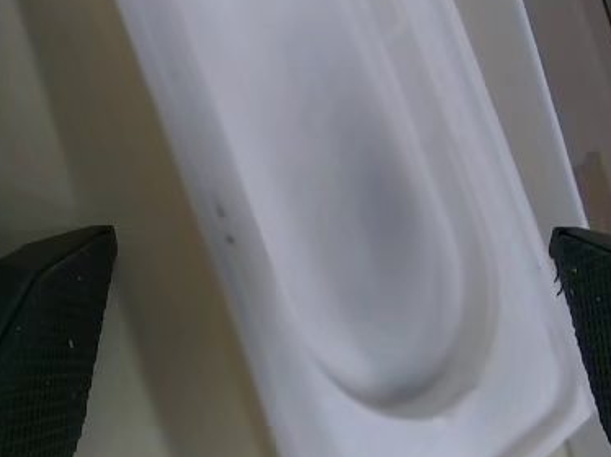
**What is the distance between the camera and point <316, 327>?**
12.5 centimeters

**Point <206, 426> vs point <508, 322>: is the first one nearer the camera? Reply YES or NO.**
YES

**Find the real distance, not the image one, between point <363, 359> and point <409, 193>.**
4.2 centimeters

**Estimate depth: point <450, 67>.**
15.7 centimeters

**Seen from the camera, which is farther off, point <306, 356> or point <409, 193>?**
point <409, 193>

**depth from camera for point <363, 359>**
13.0 centimeters

